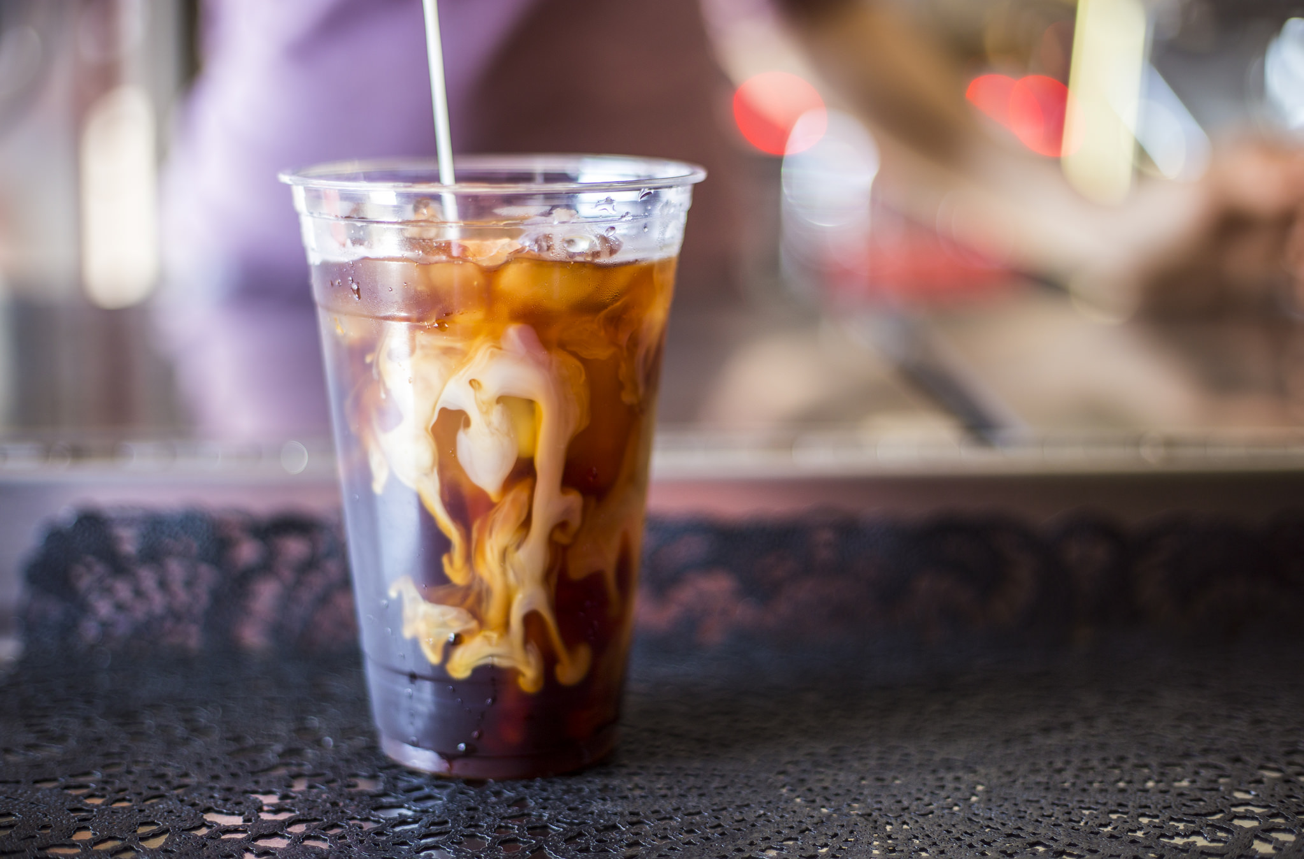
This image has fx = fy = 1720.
| the cup rim near <527, 162>/the clear plastic cup closer to camera | clear plastic cup |
| est. distance the clear plastic cup near <495, 438> to the cup rim near <527, 162> (centimetres) | 8.8 |
| viewer distance to the spot at <482, 604> (centimetres) | 37.5 |
| range the spot at <88, 513> to the spot at <482, 604> (centimetres) | 12.3 |
| the spot at <88, 513> depth value (centimetres) | 43.5 |
| lens-to-spot at <332, 691> distance (centimetres) | 41.9 |
| sensor-to-spot at <186, 587> distance (centimetres) | 43.7 |
